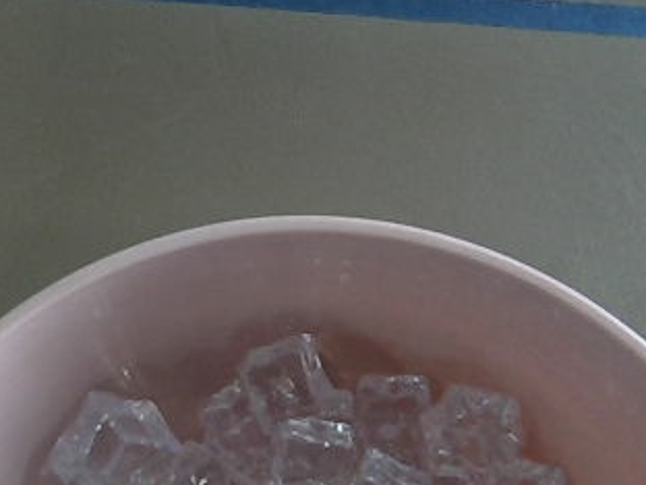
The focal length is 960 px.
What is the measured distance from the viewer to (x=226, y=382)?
0.25 meters

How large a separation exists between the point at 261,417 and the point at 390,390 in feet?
0.12

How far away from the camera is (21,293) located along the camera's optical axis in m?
0.29

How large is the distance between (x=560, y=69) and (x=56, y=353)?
18.5cm

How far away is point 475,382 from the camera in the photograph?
0.25 metres

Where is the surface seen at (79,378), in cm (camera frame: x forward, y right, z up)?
(23.5, -6.1, -3.4)

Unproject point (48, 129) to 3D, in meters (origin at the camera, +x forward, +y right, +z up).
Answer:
(0.298, -0.087, 0.036)

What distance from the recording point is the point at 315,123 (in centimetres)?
30.5

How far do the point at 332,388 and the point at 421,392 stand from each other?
0.02 m

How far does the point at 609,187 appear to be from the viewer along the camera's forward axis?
0.31m

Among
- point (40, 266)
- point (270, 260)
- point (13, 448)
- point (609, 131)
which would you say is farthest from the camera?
point (609, 131)

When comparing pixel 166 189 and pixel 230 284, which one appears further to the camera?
pixel 166 189

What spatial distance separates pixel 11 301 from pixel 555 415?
162 millimetres

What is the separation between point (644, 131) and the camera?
0.31m

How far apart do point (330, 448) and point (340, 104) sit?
0.11 metres

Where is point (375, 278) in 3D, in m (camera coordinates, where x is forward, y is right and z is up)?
(0.219, 0.012, -0.008)

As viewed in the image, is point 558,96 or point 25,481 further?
point 558,96

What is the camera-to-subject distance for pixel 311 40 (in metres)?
0.31

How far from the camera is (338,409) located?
253mm

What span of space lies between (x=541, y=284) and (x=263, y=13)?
0.15 m

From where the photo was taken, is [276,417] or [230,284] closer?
[230,284]

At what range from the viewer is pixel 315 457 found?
0.25 meters

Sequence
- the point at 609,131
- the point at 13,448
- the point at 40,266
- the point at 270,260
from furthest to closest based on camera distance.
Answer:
the point at 609,131, the point at 40,266, the point at 13,448, the point at 270,260
